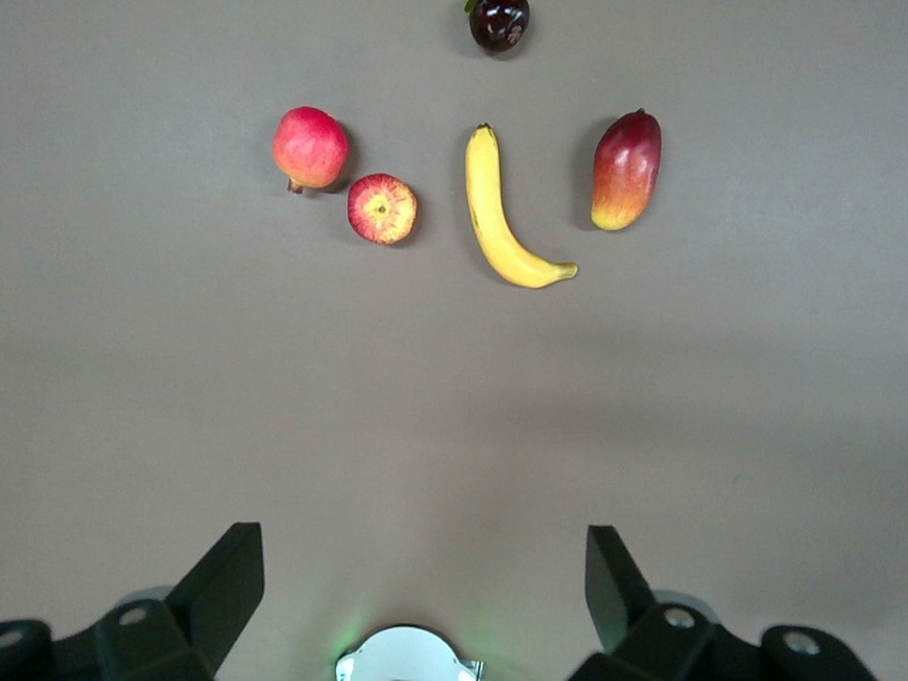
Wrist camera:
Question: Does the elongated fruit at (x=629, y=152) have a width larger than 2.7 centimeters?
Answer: Yes.

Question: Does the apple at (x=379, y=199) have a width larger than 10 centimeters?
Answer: No.

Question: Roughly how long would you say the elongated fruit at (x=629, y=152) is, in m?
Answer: I make the elongated fruit at (x=629, y=152) about 0.114 meters.

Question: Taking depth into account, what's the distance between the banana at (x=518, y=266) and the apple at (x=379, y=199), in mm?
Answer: I'd say 164 millimeters.

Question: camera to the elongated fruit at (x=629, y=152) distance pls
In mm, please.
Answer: Close to 553 millimeters.

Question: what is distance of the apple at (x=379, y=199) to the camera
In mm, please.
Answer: It's roughly 560 millimeters from the lens.

